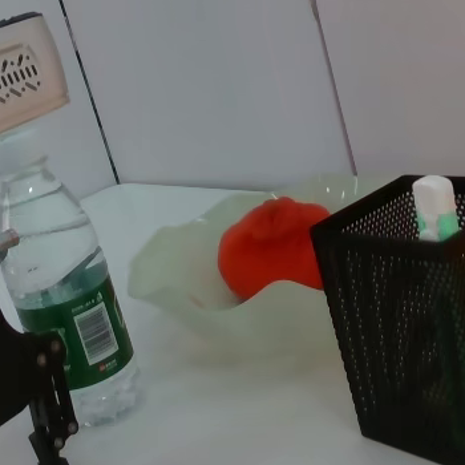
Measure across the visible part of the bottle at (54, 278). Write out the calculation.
True span ~ 5.7 cm
Edge pixels: (11, 295), (103, 261)
Span in pixels = sqrt((103 - 11)**2 + (295 - 261)**2) = 98 px
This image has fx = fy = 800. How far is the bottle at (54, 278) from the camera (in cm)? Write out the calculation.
Depth = focal length * true span / span in pixels = 800 * 5.7 / 98 = 46.5 cm
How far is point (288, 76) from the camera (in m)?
0.763
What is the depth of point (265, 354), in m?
0.492
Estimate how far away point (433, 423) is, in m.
0.352
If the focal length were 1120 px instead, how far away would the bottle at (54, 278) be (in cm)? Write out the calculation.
Depth = focal length * true span / span in pixels = 1120 * 5.7 / 98 = 65.1 cm
